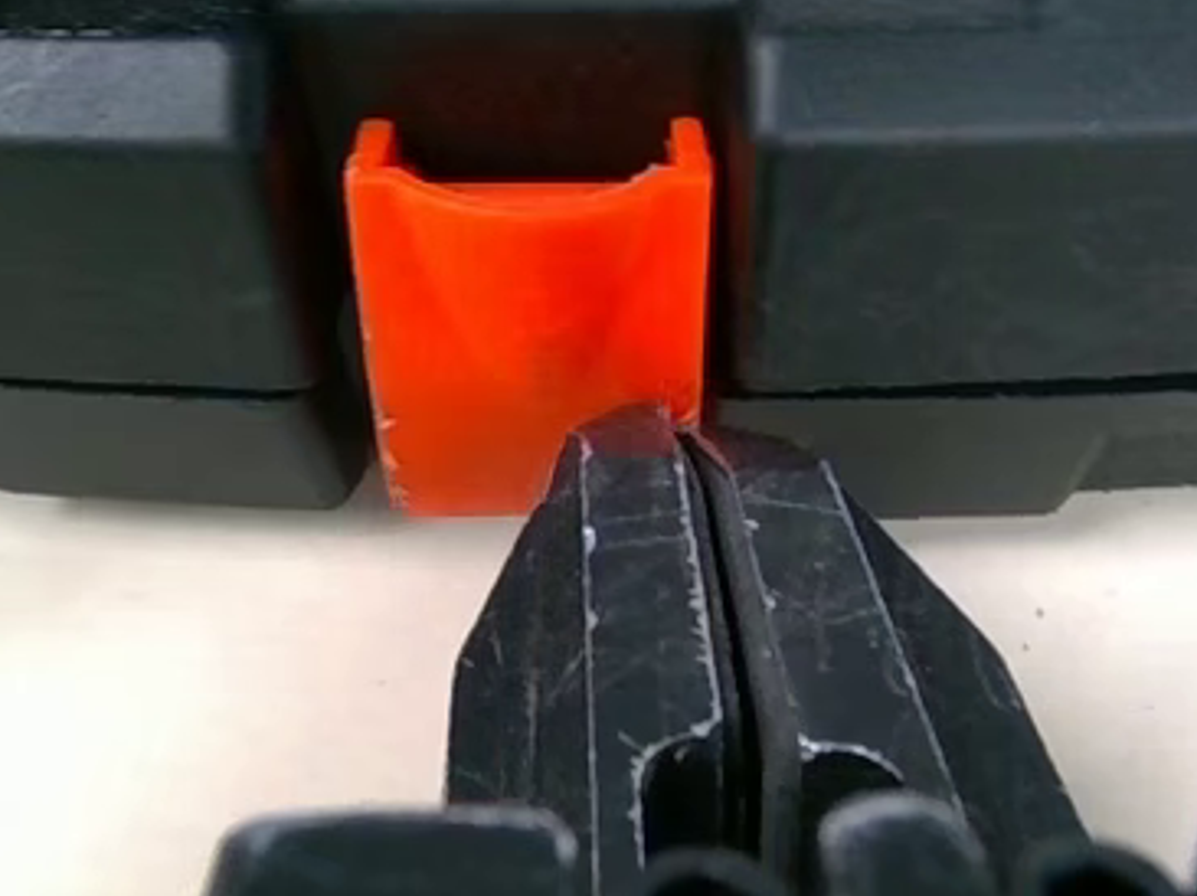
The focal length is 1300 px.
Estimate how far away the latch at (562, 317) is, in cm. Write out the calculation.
True span ~ 2.8 cm
Endpoints: (358, 317), (708, 317)
Apparent span = 708 - 358 = 350 px
Distance = focal length * true span / apparent span = 1300 * 2.8 / 350 = 10.4 cm
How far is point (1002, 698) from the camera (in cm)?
7.0
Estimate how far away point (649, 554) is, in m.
0.087
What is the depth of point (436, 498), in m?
0.118
